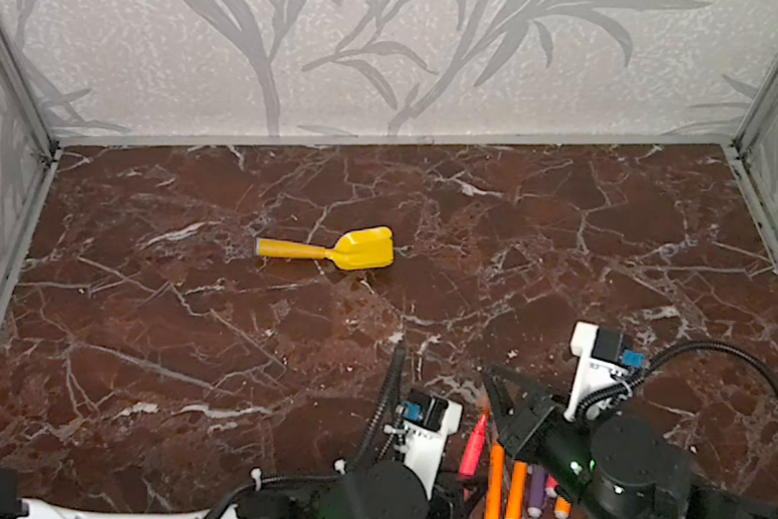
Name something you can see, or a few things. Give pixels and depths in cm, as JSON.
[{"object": "yellow toy shovel", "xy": [363, 247], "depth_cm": 109.9}]
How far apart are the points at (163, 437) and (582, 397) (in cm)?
52.8
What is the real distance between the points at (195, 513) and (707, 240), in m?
0.87
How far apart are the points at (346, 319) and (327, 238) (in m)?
0.14
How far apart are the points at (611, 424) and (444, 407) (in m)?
0.16
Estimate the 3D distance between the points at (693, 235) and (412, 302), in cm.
44.9
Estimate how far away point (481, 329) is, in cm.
101.7
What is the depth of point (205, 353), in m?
0.99
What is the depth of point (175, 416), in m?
0.93
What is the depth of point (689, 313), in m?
1.03
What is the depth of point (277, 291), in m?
1.05
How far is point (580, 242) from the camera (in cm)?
111.1
